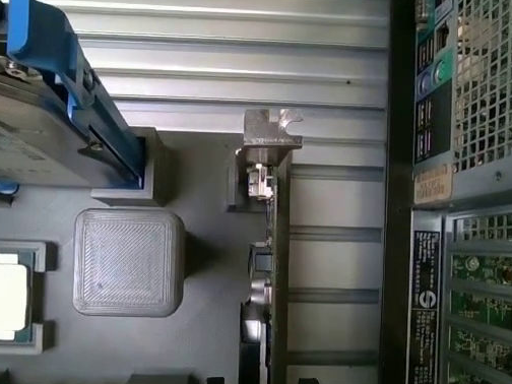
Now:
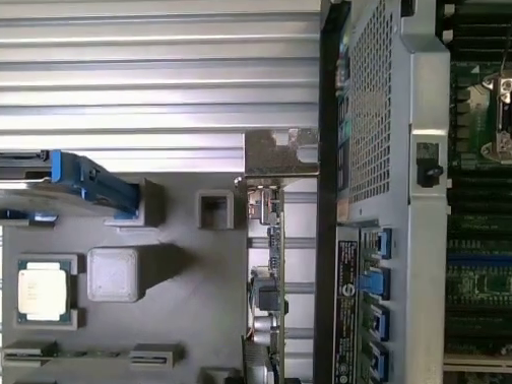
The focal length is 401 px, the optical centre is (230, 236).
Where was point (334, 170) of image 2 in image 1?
[411, 133]
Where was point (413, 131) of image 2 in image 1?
out of view
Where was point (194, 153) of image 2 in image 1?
[216, 108]
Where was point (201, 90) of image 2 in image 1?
[227, 24]
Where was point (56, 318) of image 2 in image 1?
[10, 336]
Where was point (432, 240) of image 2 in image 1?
out of view
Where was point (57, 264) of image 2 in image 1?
[14, 256]
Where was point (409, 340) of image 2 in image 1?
out of view
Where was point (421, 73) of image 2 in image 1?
out of view
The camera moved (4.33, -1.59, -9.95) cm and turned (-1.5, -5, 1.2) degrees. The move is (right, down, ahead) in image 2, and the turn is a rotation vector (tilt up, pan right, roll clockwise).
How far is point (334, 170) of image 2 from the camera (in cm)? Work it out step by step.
Match in image 1: (411, 133)
Lens distortion: small
With the camera's turn undone = (411, 133) rotated by (1.5, 5, -1.2) degrees = (454, 112)
Parallax in x = 454 - 334 = 120 px
Pixels from centre = 454 - 230 = 224 px
Depth = (focal length · move right - pixels from centre · move ahead) / parallax = (401 · 4.33 - 224 · (-9.95)) / 120 = (1736.33 - (-2228.8)) / 120 = 3965.13 / 120 = 33.0 cm
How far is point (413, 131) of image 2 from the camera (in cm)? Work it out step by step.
Match in image 1: out of view, so can't triangulate
Depth by eye ≈ 17.5 cm
